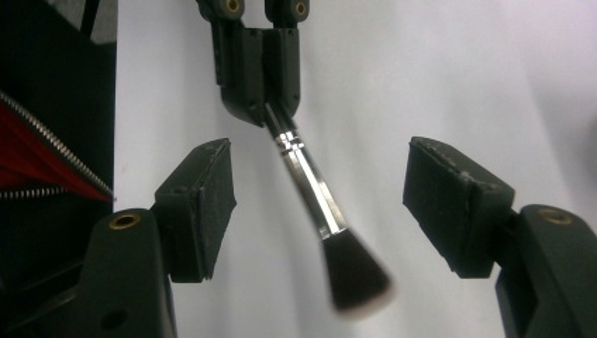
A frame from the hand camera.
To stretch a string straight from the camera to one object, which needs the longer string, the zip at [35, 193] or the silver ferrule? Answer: The zip.
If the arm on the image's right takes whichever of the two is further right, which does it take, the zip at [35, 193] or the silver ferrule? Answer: The silver ferrule.
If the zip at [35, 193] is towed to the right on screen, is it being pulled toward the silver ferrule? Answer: Yes.
